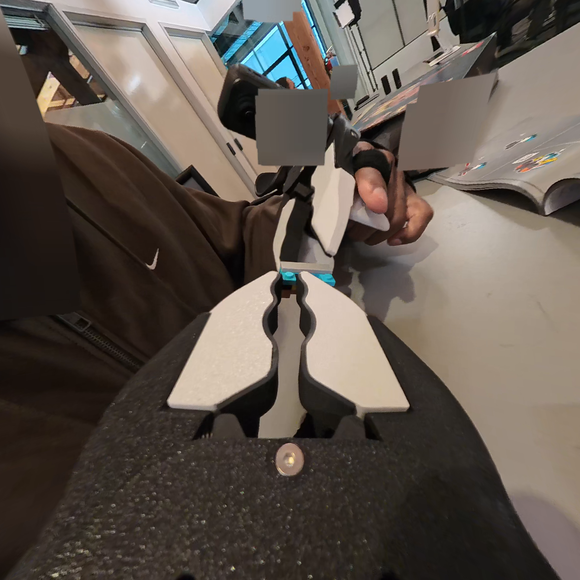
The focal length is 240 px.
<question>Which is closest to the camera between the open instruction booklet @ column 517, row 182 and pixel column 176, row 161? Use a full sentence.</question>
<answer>Of the open instruction booklet @ column 517, row 182 and pixel column 176, row 161, the camera is closer to the open instruction booklet @ column 517, row 182.</answer>
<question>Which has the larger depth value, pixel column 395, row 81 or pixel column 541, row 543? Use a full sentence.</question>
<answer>Looking at pixel column 395, row 81 and pixel column 541, row 543, the one further back is pixel column 395, row 81.</answer>
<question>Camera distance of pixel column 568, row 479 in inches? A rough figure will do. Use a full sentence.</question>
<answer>The camera is separated from pixel column 568, row 479 by 4 inches.</answer>
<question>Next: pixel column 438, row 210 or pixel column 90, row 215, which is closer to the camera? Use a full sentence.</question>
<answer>Comparing how far pixel column 438, row 210 and pixel column 90, row 215 are from the camera, the nearer is pixel column 90, row 215.</answer>
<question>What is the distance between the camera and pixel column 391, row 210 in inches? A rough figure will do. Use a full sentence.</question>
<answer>From where the picture was taken, pixel column 391, row 210 is about 8 inches away.</answer>
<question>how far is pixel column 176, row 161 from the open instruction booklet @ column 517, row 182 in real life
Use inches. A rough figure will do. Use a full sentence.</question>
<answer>The Euclidean distance from the open instruction booklet @ column 517, row 182 to pixel column 176, row 161 measures 111 inches.</answer>
